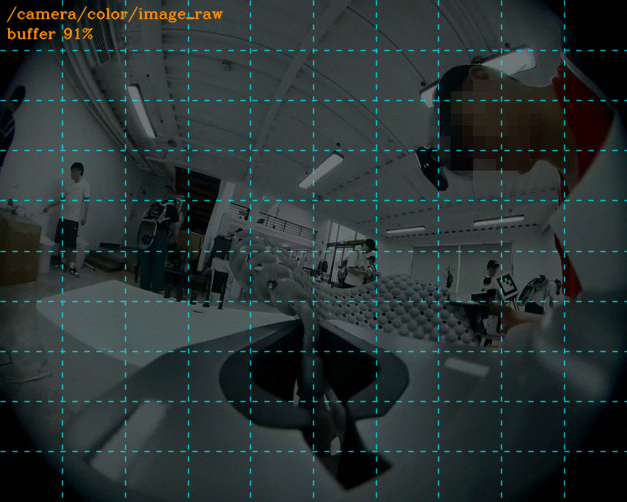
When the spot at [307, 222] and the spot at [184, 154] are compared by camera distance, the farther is the spot at [307, 222].
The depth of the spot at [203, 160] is 2.81 meters.
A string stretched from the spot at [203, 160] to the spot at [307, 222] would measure 3.47 meters.
